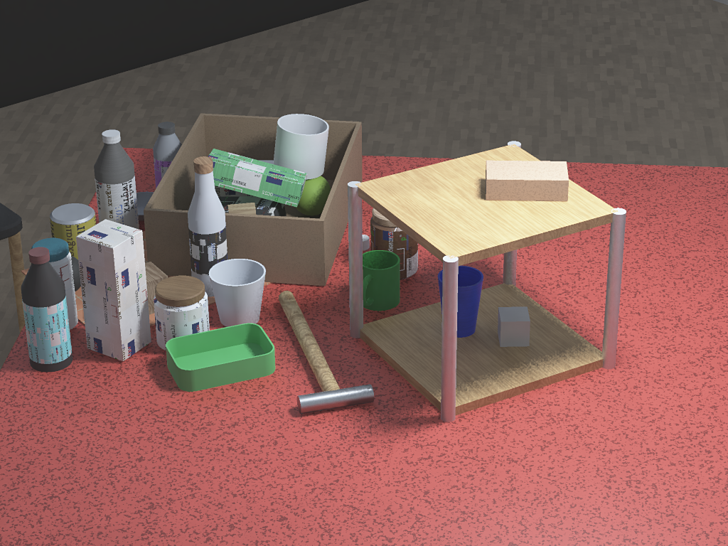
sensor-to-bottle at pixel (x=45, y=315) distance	256 cm
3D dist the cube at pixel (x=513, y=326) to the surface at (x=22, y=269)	165 cm
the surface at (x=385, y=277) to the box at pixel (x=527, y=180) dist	34 cm
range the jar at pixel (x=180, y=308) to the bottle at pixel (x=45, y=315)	20 cm
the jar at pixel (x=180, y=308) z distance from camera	261 cm
